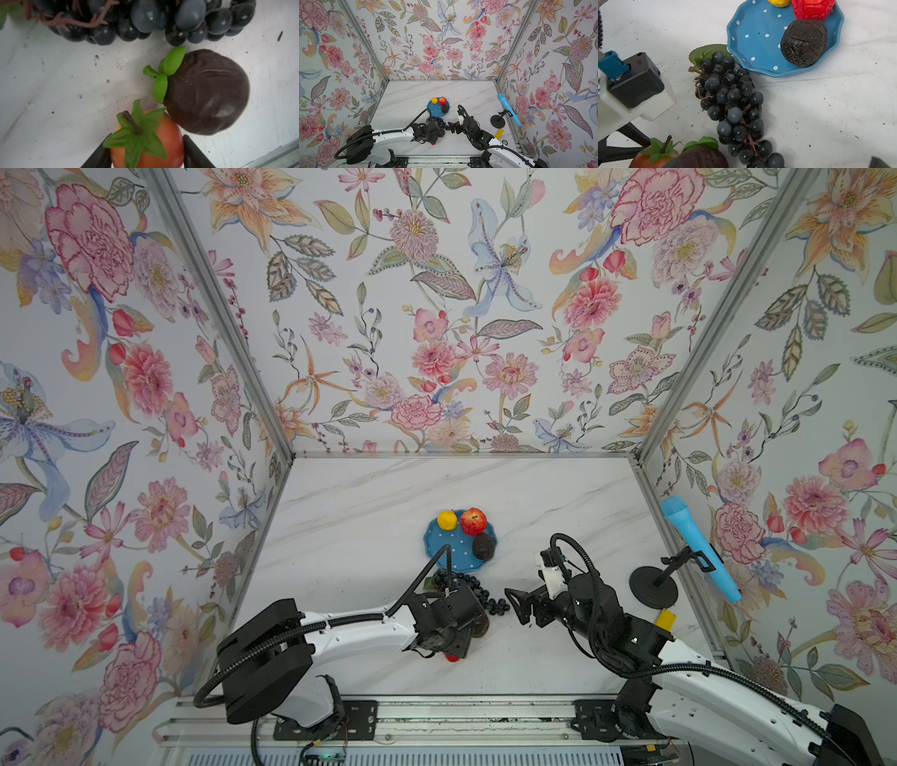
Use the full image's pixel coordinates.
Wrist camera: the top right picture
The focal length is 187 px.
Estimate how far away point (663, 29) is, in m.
0.411
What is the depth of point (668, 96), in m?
0.158
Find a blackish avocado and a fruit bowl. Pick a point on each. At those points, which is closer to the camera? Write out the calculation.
Blackish avocado: at (803, 43), depth ~ 23.9 cm
Fruit bowl: at (757, 32), depth ~ 33.5 cm
Compare the depths: 23.9 < 33.5
Closer to the camera: blackish avocado
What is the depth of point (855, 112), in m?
0.242
